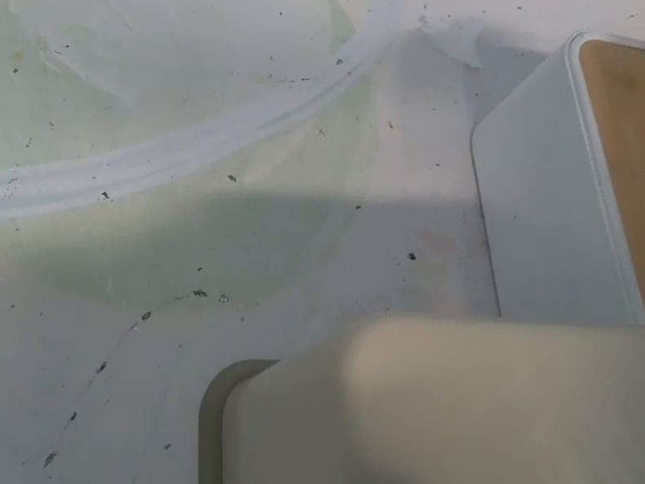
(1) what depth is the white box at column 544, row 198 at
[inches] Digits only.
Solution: 9.0
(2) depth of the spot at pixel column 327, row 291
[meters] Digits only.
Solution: 0.221
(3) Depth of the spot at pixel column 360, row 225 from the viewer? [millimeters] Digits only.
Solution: 237
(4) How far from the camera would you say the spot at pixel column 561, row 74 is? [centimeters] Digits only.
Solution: 22.7
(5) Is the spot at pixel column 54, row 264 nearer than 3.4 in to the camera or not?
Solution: no
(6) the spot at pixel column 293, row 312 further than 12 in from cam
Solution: no
